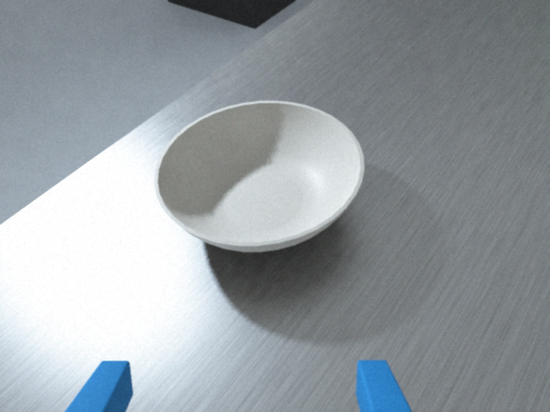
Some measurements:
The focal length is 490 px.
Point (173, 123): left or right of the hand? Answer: Left
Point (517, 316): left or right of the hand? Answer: Right
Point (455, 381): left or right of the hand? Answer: Right
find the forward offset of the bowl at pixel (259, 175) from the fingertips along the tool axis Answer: 292 millimeters
